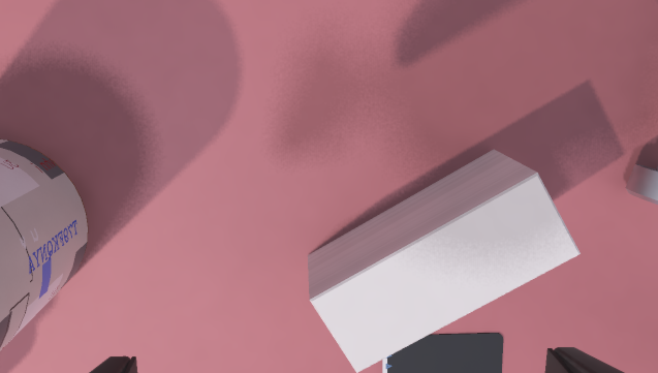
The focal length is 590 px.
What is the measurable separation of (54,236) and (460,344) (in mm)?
179

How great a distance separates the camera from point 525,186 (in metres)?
0.205

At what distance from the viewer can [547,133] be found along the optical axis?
250 millimetres

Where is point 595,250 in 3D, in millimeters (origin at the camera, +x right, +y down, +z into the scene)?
(115, 28, 263)

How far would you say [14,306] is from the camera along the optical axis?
18.1cm

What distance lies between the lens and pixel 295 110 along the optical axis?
0.242 m

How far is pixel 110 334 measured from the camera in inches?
10.30

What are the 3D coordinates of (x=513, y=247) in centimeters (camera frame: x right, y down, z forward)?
(6.4, 2.1, 21.0)

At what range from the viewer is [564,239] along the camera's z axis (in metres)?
0.210

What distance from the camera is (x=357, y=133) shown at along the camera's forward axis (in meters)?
0.246

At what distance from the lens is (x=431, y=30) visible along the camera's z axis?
0.780 ft

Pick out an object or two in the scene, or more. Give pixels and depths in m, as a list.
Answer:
- block [437,257]: 0.210 m
